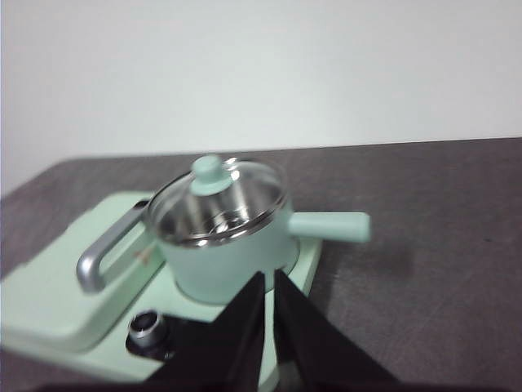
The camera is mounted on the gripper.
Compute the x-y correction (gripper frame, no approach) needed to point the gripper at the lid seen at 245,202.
Left: 2.6 cm, down: 9.6 cm
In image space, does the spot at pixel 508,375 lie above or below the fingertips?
Below
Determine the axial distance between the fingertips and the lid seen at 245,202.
About 30.3 cm
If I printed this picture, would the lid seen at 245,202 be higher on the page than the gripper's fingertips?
Yes
